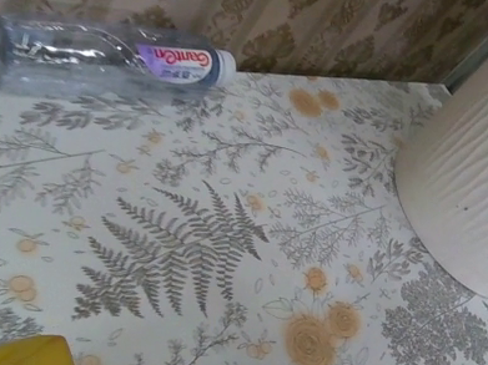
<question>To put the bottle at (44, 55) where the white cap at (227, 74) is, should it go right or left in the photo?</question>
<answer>right</answer>
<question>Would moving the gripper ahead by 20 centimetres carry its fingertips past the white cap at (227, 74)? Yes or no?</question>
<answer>no</answer>
